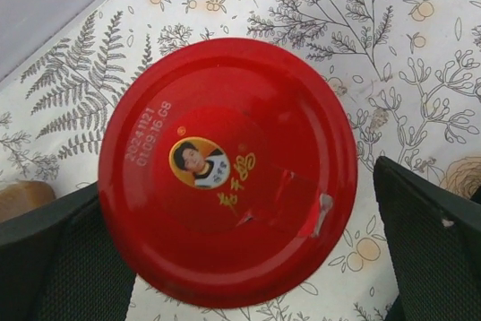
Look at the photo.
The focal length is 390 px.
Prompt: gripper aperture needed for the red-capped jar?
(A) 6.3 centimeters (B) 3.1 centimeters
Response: (A)

